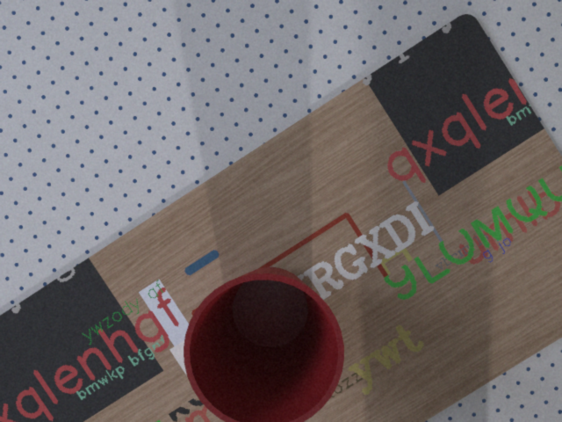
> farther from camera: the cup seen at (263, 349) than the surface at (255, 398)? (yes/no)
yes
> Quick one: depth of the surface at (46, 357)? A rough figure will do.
356 millimeters
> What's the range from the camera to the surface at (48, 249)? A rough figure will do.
354 millimeters
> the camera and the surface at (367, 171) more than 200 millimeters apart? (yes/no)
yes
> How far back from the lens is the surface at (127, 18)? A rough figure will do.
345 millimeters
